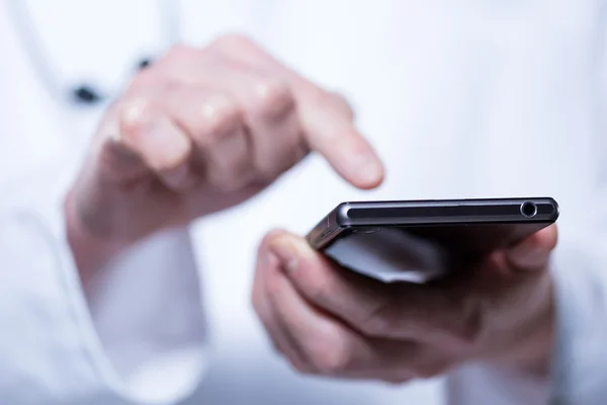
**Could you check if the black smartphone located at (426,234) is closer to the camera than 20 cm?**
no

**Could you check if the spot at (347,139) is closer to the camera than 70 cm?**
yes

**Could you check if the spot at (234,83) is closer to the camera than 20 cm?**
no

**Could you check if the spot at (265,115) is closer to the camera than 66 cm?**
yes

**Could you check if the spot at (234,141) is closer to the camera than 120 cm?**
yes

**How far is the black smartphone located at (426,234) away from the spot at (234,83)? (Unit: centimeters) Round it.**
16

